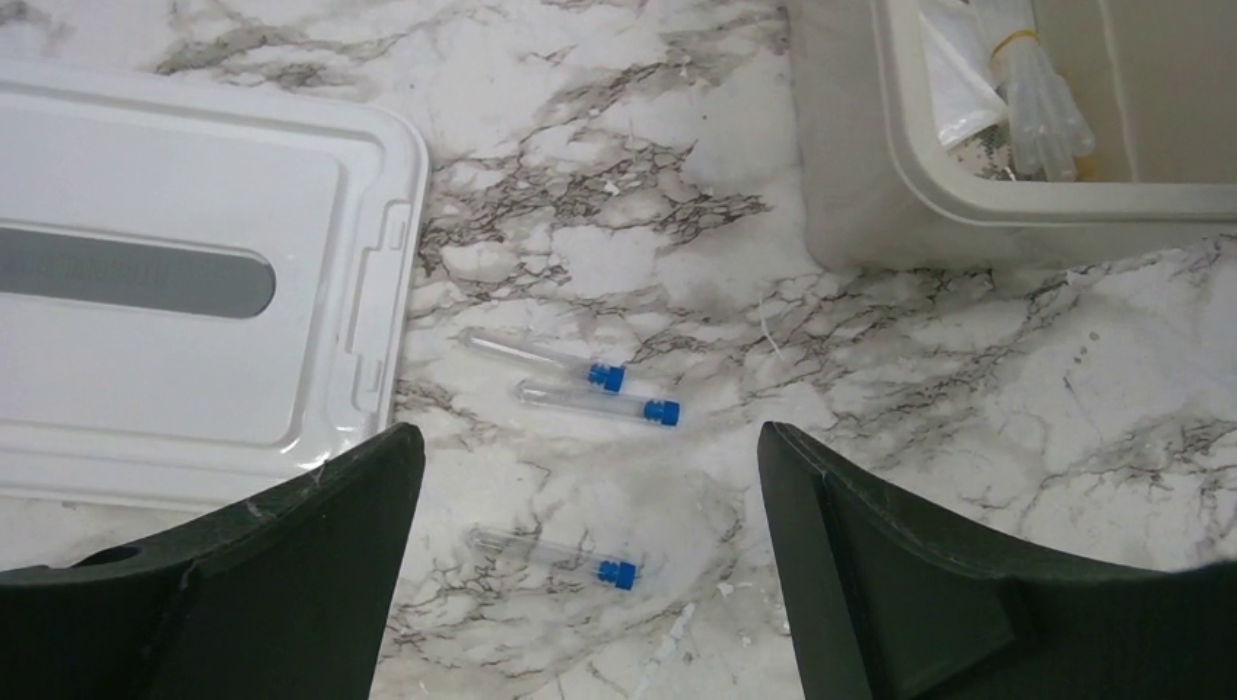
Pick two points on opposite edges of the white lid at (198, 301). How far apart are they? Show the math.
True size ≈ 21.2 cm
Edge pixels: (181, 507), (216, 87)
Size in the image = √((216 − 181)² + (507 − 87)²) = 421 px
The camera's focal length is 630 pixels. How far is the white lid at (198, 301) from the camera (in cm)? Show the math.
Distance = focal length × true size / size in the image = 630 × 21.2 / 421 = 31.7 cm
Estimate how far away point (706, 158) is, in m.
0.362
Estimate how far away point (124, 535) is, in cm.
29.7
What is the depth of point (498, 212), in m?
0.343
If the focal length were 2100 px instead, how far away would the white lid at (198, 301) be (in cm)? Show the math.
Distance = focal length × true size / size in the image = 2100 × 21.2 / 421 = 105.7 cm
